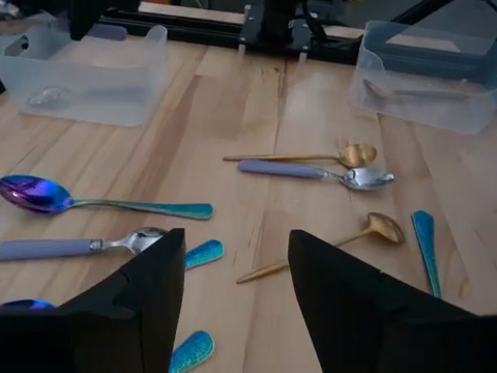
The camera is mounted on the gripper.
If horizontal pixel positions are counted from the image's right edge, is the teal-handled spoon near (35, 193)'s value smaller or larger than the gripper's?
(A) smaller (B) larger
=> B
Which horizontal direction in the camera image points from the teal-handled spoon near (35, 193) toward the lavender handle near (249, 165): left or right?
(A) left (B) right
=> B
